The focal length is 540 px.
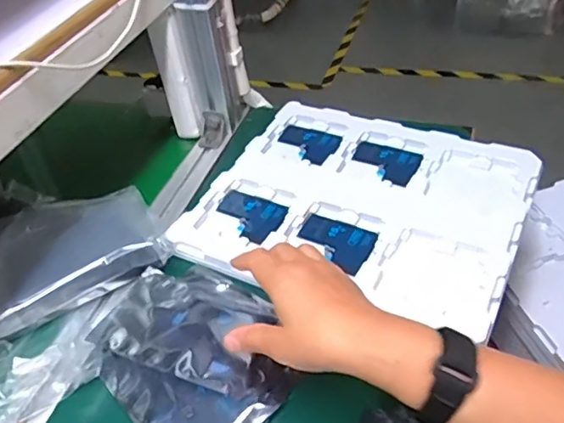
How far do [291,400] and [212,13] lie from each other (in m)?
0.423

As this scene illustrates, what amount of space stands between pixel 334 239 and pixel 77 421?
0.278 meters

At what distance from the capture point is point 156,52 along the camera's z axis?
63.2cm

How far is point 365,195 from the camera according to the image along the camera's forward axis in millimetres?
578

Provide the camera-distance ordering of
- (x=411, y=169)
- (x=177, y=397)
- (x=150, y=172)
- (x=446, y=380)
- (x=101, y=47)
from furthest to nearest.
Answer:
1. (x=150, y=172)
2. (x=411, y=169)
3. (x=101, y=47)
4. (x=177, y=397)
5. (x=446, y=380)

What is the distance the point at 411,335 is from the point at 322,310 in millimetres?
60

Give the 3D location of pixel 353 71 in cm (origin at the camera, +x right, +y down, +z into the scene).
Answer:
(29.2, -56.8, 220.4)

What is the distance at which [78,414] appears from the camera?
0.438 m

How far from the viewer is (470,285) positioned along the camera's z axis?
18.97 inches

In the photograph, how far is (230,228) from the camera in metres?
0.564

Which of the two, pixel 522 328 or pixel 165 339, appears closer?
pixel 165 339

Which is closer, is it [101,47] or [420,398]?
[420,398]

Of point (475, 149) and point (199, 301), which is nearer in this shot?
point (199, 301)

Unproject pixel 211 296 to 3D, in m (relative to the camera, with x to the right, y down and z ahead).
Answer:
(-0.066, 0.079, 0.502)

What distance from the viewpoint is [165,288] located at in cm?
50.6

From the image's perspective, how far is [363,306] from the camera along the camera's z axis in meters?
0.377

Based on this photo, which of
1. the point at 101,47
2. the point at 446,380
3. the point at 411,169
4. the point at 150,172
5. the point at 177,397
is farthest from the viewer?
the point at 150,172

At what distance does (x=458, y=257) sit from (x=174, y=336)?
0.268 m

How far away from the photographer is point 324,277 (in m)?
0.391

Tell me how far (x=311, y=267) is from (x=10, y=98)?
258mm

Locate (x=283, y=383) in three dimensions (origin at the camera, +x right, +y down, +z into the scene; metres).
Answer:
(0.001, 0.137, 0.432)

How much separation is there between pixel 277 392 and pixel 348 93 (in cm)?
188.5

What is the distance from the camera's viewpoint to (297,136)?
2.192 feet
